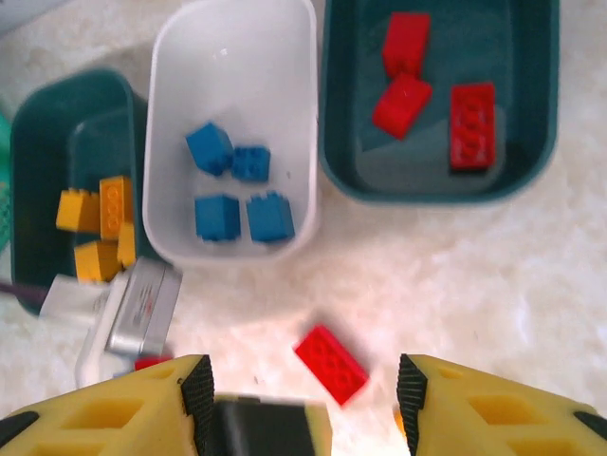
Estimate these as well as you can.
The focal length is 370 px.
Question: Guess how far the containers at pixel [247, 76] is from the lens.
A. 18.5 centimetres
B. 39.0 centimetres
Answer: B

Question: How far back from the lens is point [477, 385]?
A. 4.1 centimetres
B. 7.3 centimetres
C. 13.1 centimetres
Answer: B

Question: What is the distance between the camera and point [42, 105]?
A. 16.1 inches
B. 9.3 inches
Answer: A

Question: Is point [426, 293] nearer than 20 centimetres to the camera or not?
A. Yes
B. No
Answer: B

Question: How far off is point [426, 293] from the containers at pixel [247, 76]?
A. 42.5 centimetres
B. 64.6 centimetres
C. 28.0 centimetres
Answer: C

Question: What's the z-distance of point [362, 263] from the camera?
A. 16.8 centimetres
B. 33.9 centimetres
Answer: B

